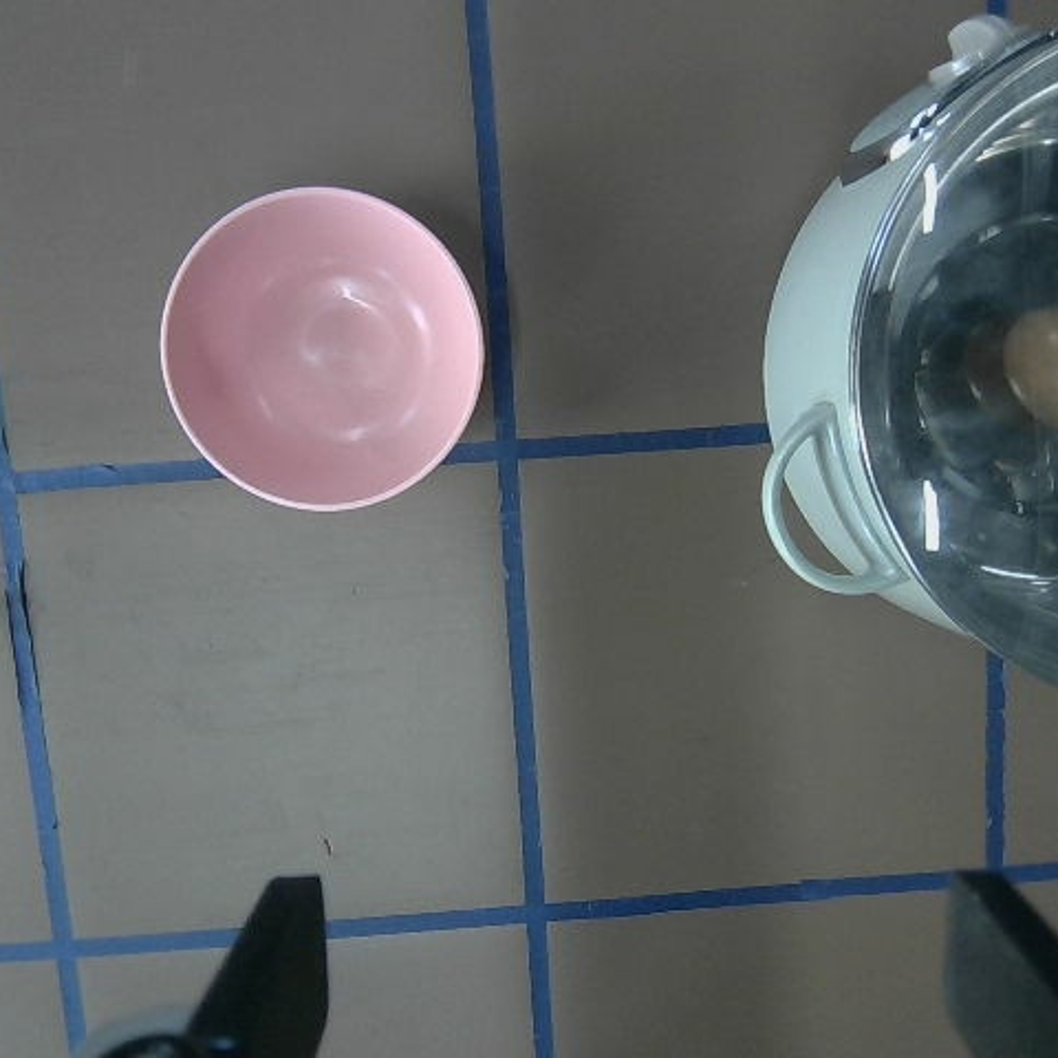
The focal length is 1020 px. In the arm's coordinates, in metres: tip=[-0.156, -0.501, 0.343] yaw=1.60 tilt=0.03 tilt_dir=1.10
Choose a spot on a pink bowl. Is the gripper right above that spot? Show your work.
Pink bowl: pixel (320, 320)
Going straight down, the gripper lands at: (555, 565)
Error right in the image ~ -0.107 m
Error up in the image ~ 0.118 m
Image right, in the arm's axes = (cos(yaw), sin(yaw)) = (cos(1.60), sin(1.60)) = (-0.029, 1.000)
Image up, in the arm's axes = (-sin(yaw), cos(yaw)) = (-1.000, -0.029)
Move = error right * image right + error up * image up = -0.107 * (-0.029, 1.000) + 0.118 * (-1.000, -0.029) = (-0.115, -0.110) m
Goal = tip + move = (-0.156, -0.501) + (-0.115, -0.110) = (-0.271, -0.611) m
Distance to move = sqrt((-0.115)**2 + (-0.110)**2) = 0.159 m
Lined up (within 0.02 m)? 0.159 >= 0.02, so no
